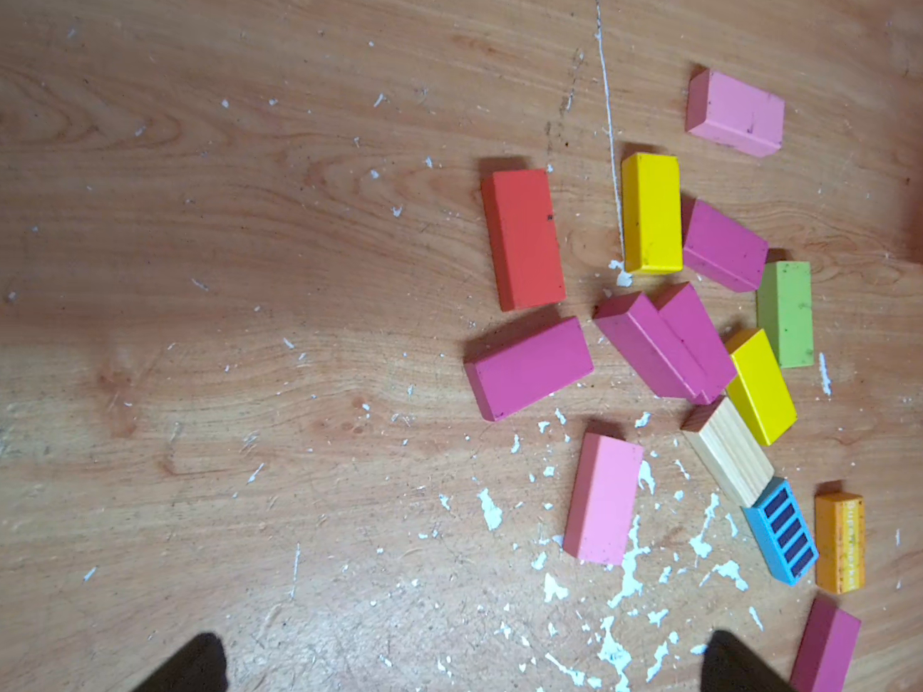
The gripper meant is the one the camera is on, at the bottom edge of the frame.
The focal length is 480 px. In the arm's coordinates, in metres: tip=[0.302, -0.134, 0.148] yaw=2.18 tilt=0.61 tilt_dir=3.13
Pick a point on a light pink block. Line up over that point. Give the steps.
Light pink block: pixel (609, 457)
Where the gripper would land: (356, 511)
Offset right in the picture ≈ 0.125 m
Offset up in the picture ≈ 0.018 m
Picture right, in the arm's axes = (cos(yaw), sin(yaw)) = (cos(2.18), sin(2.18)) = (-0.572, 0.820)
Picture up, in the arm's axes = (-sin(yaw), cos(yaw)) = (-0.820, -0.572)
Move = offset right × picture right + offset up × picture up = 0.125 × (-0.572, 0.820) + 0.018 × (-0.820, -0.572) = (-0.086, 0.092) m
Target = tip + move = (0.302, -0.134) + (-0.086, 0.092) = (0.216, -0.042) m
Distance to move = √((-0.086)² + 0.092²) = 0.126 m
Lined up before moving (within 0.02 m)? 0.126 ≥ 0.02, so no
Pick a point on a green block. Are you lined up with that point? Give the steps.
Green block: pixel (785, 288)
Where the gripper would land: (356, 511)
Offset right in the picture ≈ 0.251 m
Offset up in the picture ≈ 0.106 m
Picture right, in the arm's axes = (cos(yaw), sin(yaw)) = (cos(2.18), sin(2.18)) = (-0.572, 0.820)
Picture up, in the arm's axes = (-sin(yaw), cos(yaw)) = (-0.820, -0.572)
Move = offset right × picture right + offset up × picture up = 0.251 × (-0.572, 0.820) + 0.106 × (-0.820, -0.572) = (-0.230, 0.145) m
Target = tip + move = (0.302, -0.134) + (-0.230, 0.145) = (0.072, 0.011) m
Distance to move = √((-0.230)² + 0.145²) = 0.272 m
Lined up (within 0.02 m)? 0.272 ≥ 0.02, so no
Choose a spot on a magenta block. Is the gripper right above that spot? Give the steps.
Magenta block: pixel (728, 252)
Where the gripper would land: (356, 511)
Offset right in the picture ≈ 0.205 m
Offset up in the picture ≈ 0.122 m
Picture right, in the arm's axes = (cos(yaw), sin(yaw)) = (cos(2.18), sin(2.18)) = (-0.572, 0.820)
Picture up, in the arm's axes = (-sin(yaw), cos(yaw)) = (-0.820, -0.572)
Move = offset right × picture right + offset up × picture up = 0.205 × (-0.572, 0.820) + 0.122 × (-0.820, -0.572) = (-0.217, 0.098) m
Target = tip + move = (0.302, -0.134) + (-0.217, 0.098) = (0.085, -0.036) m
Distance to move = √((-0.217)² + 0.098²) = 0.238 m
Lined up (within 0.02 m)? 0.238 ≥ 0.02, so no
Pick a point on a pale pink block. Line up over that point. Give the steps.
Pale pink block: pixel (733, 112)
Where the gripper would land: (356, 511)
Offset right in the picture ≈ 0.208 m
Offset up in the picture ≈ 0.196 m
Picture right, in the arm's axes = (cos(yaw), sin(yaw)) = (cos(2.18), sin(2.18)) = (-0.572, 0.820)
Picture up, in the arm's axes = (-sin(yaw), cos(yaw)) = (-0.820, -0.572)
Move = offset right × picture right + offset up × picture up = 0.208 × (-0.572, 0.820) + 0.196 × (-0.820, -0.572) = (-0.280, 0.058) m
Target = tip + move = (0.302, -0.134) + (-0.280, 0.058) = (0.022, -0.076) m
Distance to move = √((-0.280)² + 0.058²) = 0.286 m
Lined up before moving (within 0.02 m)? 0.286 ≥ 0.02, so no
